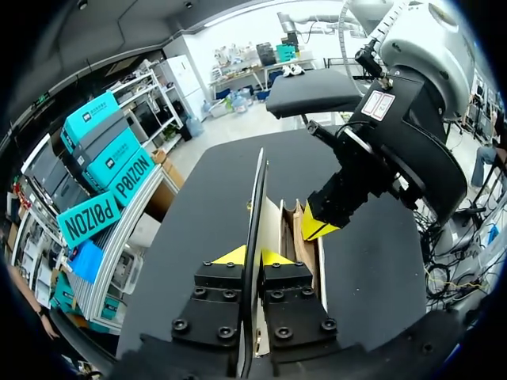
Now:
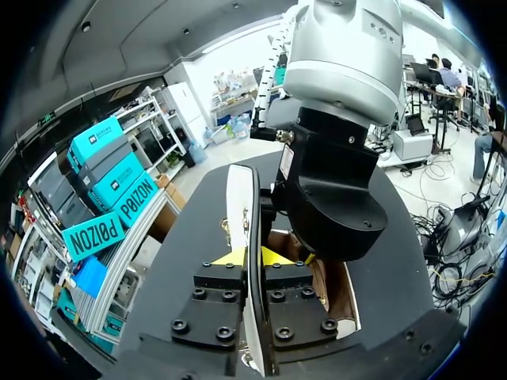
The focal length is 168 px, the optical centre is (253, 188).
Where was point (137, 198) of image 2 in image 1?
[133, 175]
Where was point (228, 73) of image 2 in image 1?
[230, 47]
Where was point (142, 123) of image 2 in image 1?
[139, 96]
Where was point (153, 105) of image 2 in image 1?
[151, 78]
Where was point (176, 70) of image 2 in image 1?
[176, 43]
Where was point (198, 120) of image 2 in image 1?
[196, 93]
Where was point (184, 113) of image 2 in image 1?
[183, 86]
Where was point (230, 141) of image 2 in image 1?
[228, 115]
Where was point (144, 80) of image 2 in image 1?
[142, 53]
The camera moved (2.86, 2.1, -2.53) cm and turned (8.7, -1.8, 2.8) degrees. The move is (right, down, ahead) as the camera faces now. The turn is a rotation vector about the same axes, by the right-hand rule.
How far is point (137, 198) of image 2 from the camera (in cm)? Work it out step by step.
In image 1: (133, 175)
Lens distortion: too large to triangulate
Depth by eye ≈ 80.8 cm
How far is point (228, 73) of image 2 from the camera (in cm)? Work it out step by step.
In image 1: (230, 47)
Lens distortion: too large to triangulate
Depth by eye ≈ 413.2 cm
